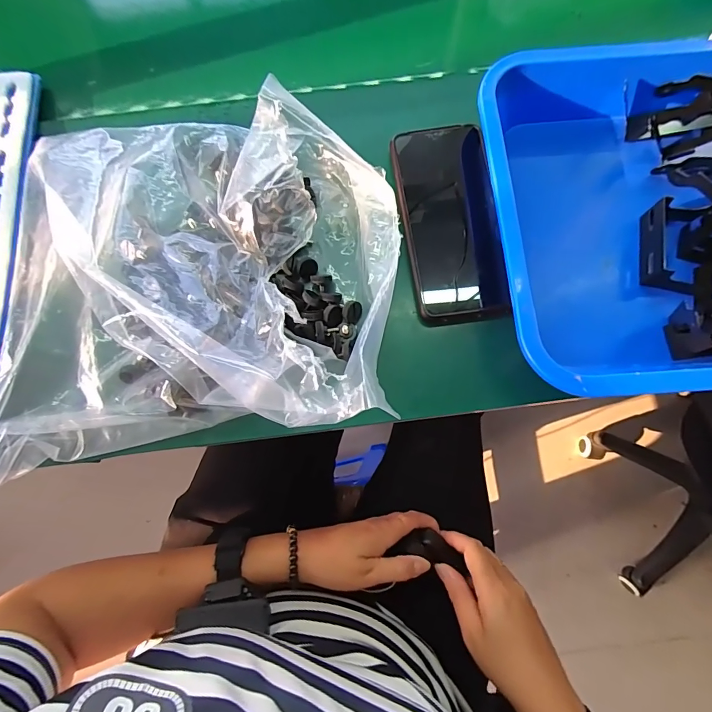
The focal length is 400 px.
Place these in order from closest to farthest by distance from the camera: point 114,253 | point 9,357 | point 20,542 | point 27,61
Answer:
point 114,253, point 9,357, point 27,61, point 20,542

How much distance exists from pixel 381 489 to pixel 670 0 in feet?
2.48

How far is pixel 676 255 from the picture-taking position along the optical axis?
1.026ft

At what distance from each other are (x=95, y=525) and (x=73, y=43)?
4.656 ft

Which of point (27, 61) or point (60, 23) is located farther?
point (60, 23)

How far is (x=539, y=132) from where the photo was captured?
1.240 feet

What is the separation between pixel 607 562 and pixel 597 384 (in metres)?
1.00

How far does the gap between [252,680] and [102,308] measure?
9.73 inches

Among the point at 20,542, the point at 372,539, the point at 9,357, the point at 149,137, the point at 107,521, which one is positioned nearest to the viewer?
the point at 9,357

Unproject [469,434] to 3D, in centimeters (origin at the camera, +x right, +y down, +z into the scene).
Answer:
(16.1, 11.2, 57.0)

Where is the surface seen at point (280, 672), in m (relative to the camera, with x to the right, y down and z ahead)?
(-0.043, 0.180, 0.224)

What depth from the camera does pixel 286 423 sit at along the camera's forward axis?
0.24 metres

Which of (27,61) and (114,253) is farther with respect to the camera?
(27,61)

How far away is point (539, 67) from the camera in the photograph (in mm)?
313

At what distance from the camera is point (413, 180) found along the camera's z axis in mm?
475

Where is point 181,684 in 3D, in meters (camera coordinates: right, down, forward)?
(-0.092, 0.172, 0.206)

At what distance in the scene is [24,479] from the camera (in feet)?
3.66

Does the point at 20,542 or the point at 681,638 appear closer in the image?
the point at 681,638

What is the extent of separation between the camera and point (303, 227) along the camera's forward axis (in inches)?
11.32

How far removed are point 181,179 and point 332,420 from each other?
20.4 centimetres

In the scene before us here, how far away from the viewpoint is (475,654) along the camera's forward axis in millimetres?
329

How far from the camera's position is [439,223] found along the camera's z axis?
50.5 centimetres

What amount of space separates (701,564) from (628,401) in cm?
40.5
